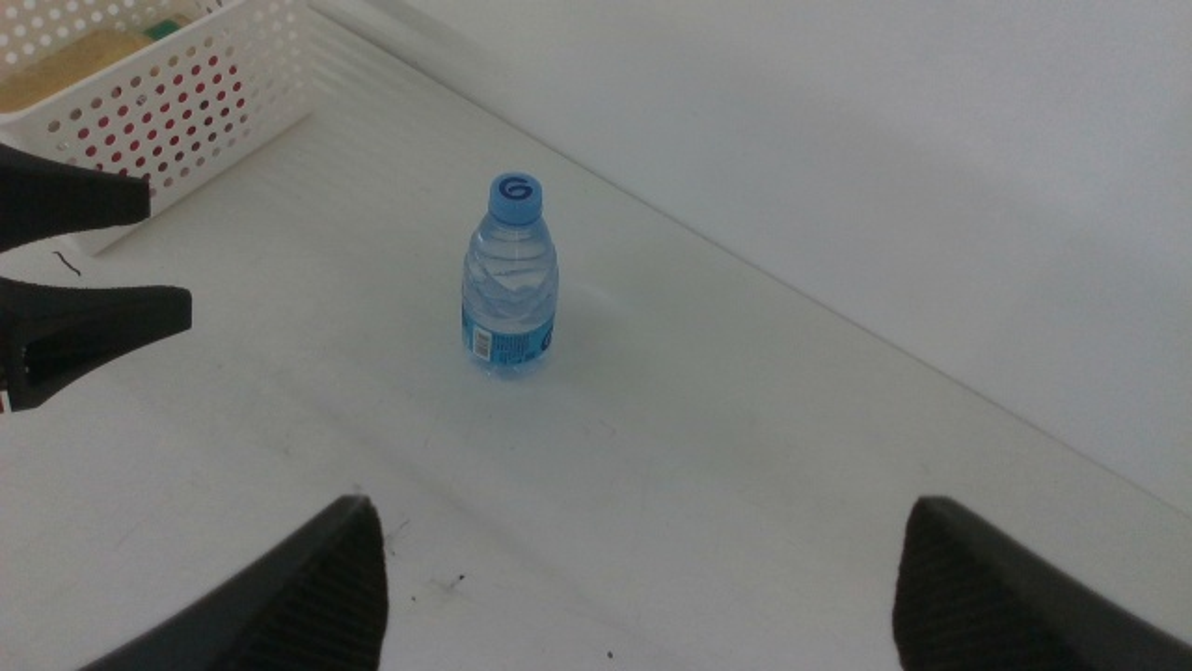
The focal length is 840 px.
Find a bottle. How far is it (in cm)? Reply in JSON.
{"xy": [511, 261], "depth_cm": 52.3}
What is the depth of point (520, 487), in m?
0.572
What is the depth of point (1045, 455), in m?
0.645
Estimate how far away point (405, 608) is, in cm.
51.5
